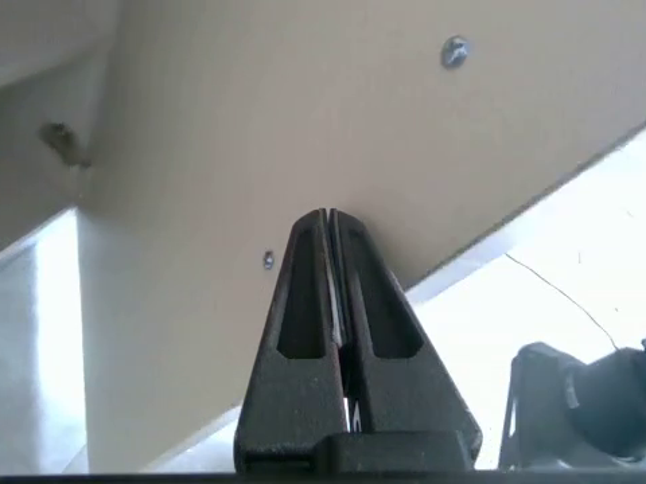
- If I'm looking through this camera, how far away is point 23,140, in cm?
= 55.6
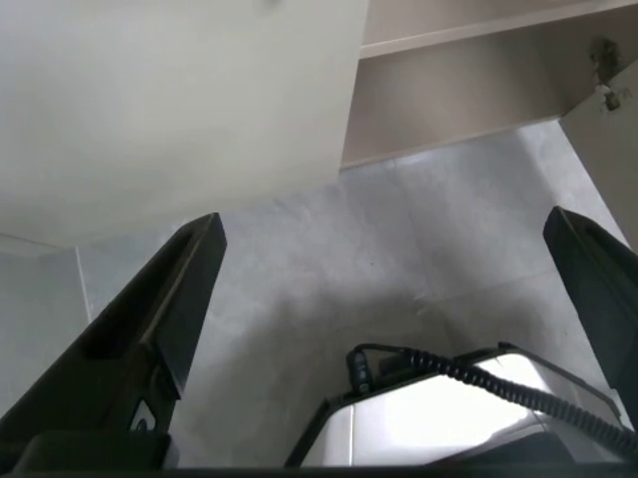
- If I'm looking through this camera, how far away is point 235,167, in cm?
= 47.0
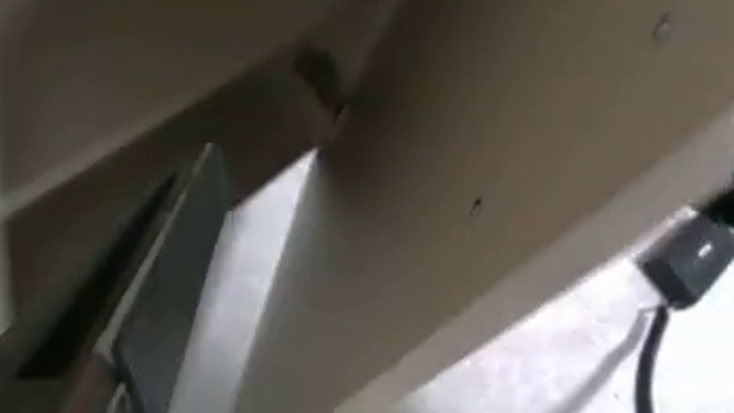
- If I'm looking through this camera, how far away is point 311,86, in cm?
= 70.4
